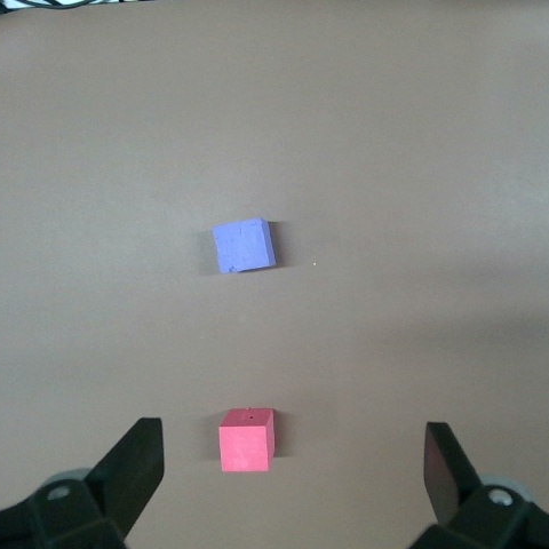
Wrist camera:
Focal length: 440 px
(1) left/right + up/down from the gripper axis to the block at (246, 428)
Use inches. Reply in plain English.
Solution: Aligning the claw with the block at (246, 428) in gripper coordinates takes 3.3 in to the left and 6.1 in down.
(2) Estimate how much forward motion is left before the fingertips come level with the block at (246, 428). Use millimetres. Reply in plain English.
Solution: For the fingertips to be even with the block at (246, 428), the arm must advance 372 mm.
